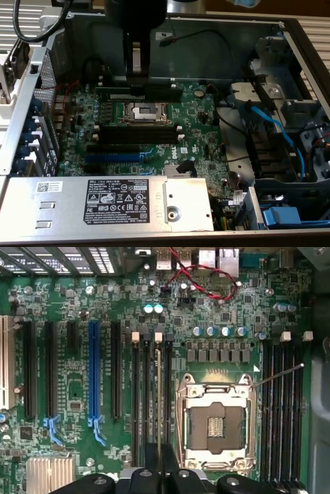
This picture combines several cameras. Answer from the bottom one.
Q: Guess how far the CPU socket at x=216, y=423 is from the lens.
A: Approximately 26.7 cm.
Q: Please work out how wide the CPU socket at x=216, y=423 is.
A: Approximately 7.1 cm.
